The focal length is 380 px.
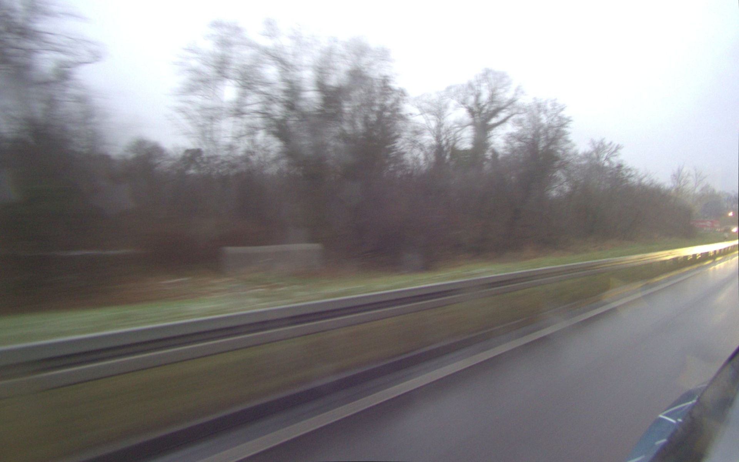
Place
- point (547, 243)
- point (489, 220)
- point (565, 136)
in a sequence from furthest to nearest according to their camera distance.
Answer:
1. point (565, 136)
2. point (547, 243)
3. point (489, 220)

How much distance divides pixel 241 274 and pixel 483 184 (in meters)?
15.9

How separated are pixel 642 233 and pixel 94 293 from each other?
54.3 metres

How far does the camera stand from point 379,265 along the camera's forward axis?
63.3 feet

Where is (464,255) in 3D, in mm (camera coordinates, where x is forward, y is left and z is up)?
(26994, -7063, -1939)

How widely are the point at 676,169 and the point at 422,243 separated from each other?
68.8 metres

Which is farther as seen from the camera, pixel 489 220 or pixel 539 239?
pixel 539 239

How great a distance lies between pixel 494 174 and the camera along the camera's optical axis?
2403 cm

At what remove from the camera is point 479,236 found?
2753 cm

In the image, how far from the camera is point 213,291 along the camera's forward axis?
12.9 meters

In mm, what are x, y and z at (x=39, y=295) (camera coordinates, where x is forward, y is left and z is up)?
(12437, 10591, -2163)

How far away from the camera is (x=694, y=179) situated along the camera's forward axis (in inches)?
2534

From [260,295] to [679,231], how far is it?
200ft

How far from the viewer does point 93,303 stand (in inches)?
442

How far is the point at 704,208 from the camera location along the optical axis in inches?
2581

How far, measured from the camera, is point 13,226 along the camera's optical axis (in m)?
10.1

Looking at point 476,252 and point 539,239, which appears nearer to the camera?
point 476,252

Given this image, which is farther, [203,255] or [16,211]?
[203,255]

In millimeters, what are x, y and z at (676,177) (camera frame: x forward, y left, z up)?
(65481, -53363, 8087)

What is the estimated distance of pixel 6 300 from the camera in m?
11.7

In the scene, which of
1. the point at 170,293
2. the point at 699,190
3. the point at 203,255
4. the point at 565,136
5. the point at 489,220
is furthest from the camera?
the point at 699,190

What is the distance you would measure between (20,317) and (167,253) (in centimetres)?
649

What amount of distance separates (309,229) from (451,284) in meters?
11.3
